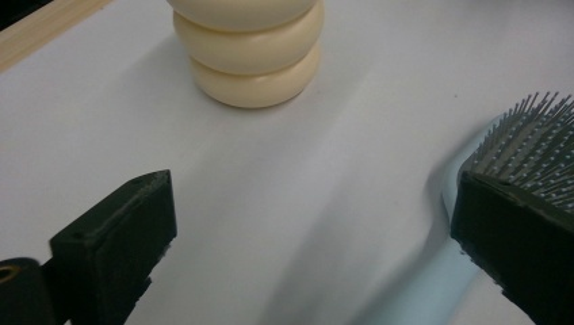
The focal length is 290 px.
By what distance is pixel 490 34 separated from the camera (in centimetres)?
27.2

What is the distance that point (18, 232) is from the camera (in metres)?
0.180

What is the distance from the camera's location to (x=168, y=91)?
0.238 metres

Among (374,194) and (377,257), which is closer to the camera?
(377,257)

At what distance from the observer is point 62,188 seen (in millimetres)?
195

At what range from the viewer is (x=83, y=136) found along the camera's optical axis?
21.6 centimetres

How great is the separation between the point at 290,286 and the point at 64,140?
0.193m

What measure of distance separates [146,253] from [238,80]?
0.485 feet

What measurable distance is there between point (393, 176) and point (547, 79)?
171 millimetres

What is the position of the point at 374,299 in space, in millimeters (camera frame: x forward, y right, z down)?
(160, 48, 75)

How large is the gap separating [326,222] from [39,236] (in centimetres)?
17.7

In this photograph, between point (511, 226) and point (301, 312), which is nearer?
point (511, 226)

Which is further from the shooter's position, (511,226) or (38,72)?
(38,72)

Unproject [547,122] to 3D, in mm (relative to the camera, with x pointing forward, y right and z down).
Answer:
(183, 163, -25)

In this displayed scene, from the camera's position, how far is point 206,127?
0.719ft

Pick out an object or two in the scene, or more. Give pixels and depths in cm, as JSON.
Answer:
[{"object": "brush", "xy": [520, 159], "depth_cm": 16.7}]

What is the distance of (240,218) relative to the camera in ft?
0.603

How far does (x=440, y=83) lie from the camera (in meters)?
0.242
